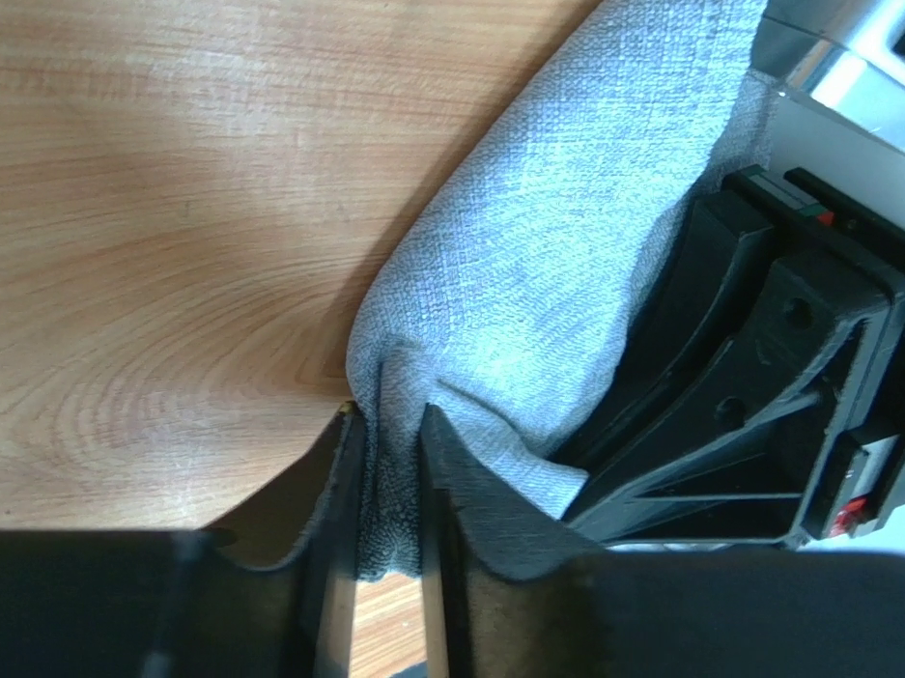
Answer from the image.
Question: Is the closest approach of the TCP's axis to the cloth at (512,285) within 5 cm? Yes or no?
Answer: Yes

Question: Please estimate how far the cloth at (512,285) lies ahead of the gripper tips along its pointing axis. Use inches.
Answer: Around 0.9 in forward.

